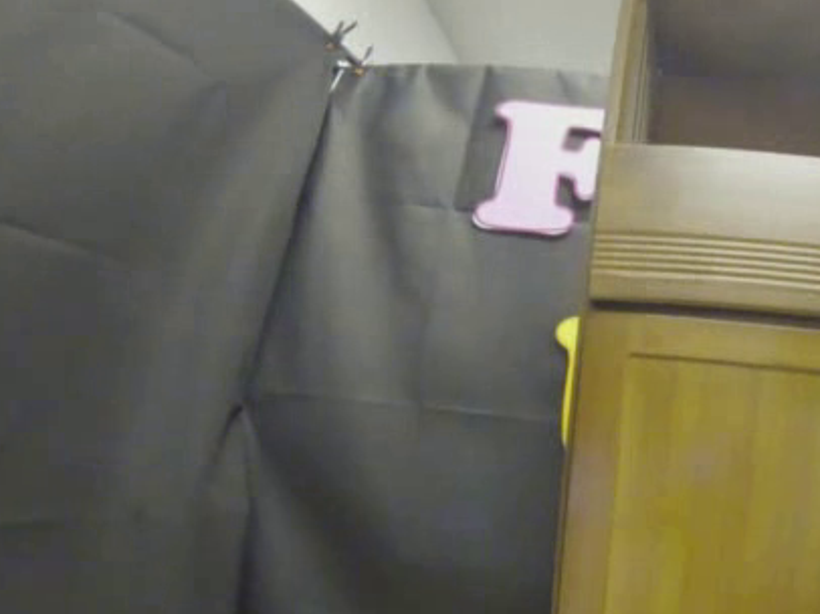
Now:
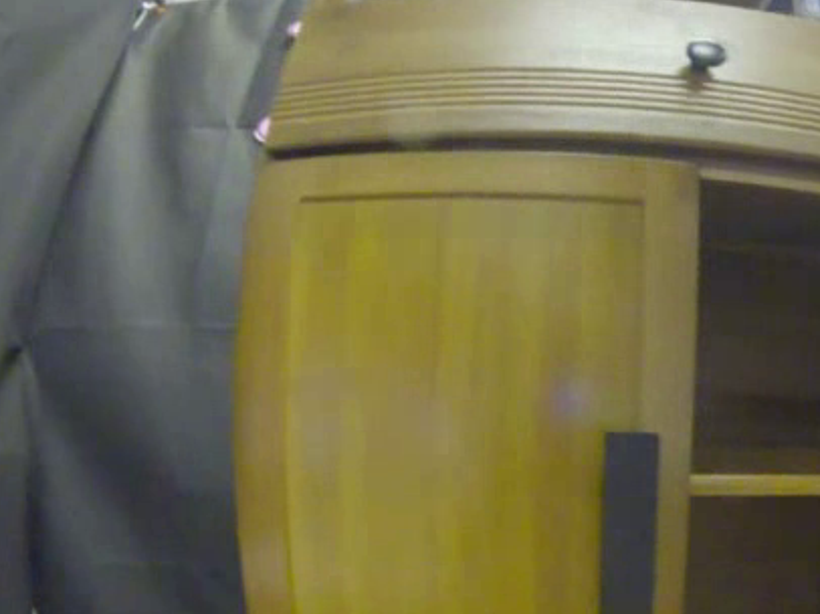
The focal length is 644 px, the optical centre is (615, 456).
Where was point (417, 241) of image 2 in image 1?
[735, 406]
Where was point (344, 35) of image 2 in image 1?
[646, 187]
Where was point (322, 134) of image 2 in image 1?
[643, 290]
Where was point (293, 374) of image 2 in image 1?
[623, 510]
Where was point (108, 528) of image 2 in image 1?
[325, 582]
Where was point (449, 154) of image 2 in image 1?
[760, 328]
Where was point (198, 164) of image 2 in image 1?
[418, 244]
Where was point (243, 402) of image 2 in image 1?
[574, 529]
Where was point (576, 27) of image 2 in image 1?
out of view
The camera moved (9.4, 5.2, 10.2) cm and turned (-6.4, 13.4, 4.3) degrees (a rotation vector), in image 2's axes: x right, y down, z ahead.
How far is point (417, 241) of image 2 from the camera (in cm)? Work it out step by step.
In image 1: (735, 406)
Lens distortion: too large to triangulate
Estimated depth ≈ 35.8 cm
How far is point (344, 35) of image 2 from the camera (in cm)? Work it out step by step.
In image 1: (646, 187)
Lens distortion: too large to triangulate
Estimated depth ≈ 33.4 cm
